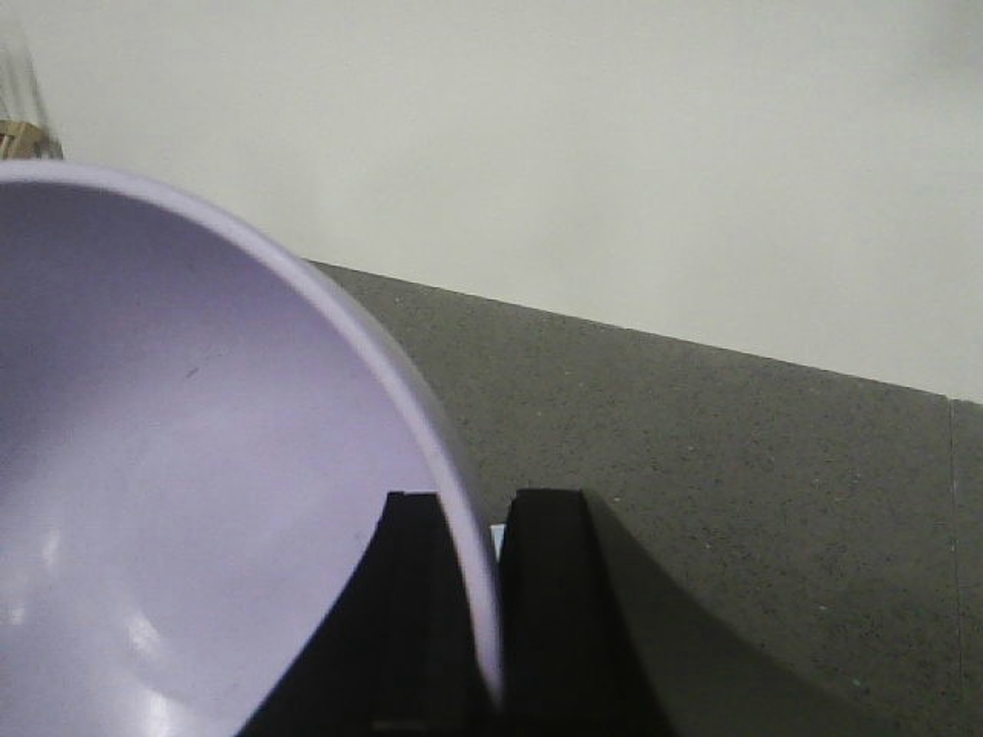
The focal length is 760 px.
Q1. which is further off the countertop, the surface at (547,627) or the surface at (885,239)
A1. Of the surface at (547,627) and the surface at (885,239), the surface at (547,627) is higher.

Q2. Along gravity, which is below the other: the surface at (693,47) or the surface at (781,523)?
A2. The one that's lower is the surface at (781,523).

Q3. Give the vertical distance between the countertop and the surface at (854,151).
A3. The surface at (854,151) is 195 millimeters above the countertop.

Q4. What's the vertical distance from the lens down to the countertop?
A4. The lens's height over the countertop is 426 millimeters.

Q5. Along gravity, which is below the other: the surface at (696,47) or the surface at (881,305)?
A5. The one that's lower is the surface at (881,305).

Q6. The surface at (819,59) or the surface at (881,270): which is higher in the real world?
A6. Of the surface at (819,59) and the surface at (881,270), the surface at (819,59) is higher.

